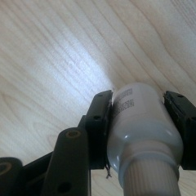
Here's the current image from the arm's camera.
point (166, 73) z-depth (centimetres):
11.7
the bottle at (143, 122) depth estimate (centimetres):
7.0
closer to camera (point (95, 161) vs point (155, 50)):
point (95, 161)
